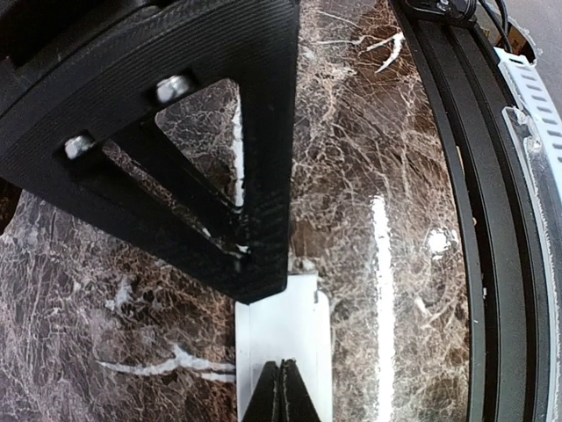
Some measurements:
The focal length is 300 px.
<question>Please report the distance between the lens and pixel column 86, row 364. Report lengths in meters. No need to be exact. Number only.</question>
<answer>0.12</answer>
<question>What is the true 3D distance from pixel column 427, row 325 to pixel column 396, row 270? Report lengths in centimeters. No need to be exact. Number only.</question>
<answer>3</answer>
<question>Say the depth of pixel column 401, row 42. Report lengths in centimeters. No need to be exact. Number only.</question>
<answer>18</answer>
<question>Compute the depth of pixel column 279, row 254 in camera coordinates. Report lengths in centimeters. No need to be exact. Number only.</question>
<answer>8</answer>
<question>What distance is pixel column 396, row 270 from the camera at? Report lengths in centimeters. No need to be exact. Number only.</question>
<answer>13</answer>
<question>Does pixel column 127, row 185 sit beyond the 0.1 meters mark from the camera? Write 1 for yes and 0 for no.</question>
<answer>0</answer>
